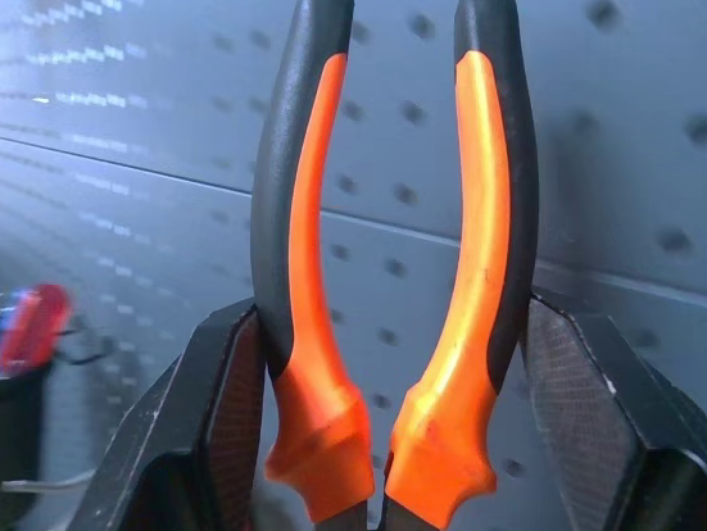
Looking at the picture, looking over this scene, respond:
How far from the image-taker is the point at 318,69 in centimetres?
8.4

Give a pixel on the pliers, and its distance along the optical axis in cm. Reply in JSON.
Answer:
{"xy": [468, 277], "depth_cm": 8.4}

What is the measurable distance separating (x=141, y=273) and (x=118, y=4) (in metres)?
0.14

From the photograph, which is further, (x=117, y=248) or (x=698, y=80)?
(x=117, y=248)

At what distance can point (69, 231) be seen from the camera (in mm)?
350

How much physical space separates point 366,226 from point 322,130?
0.275ft

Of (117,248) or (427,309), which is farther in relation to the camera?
(117,248)

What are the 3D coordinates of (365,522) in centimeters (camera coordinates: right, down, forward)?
(0.2, 4.3, 8.4)

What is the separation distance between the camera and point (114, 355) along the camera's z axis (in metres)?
0.32

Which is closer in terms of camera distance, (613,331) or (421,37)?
(613,331)

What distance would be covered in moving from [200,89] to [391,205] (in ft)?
0.36

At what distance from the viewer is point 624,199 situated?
0.12 metres

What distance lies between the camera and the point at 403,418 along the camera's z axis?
84mm

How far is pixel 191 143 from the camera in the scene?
0.22 meters

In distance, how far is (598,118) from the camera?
118 millimetres

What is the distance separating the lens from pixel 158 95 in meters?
0.24

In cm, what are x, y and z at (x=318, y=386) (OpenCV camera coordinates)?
(-0.6, 1.9, 8.1)

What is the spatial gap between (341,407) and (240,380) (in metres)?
0.02
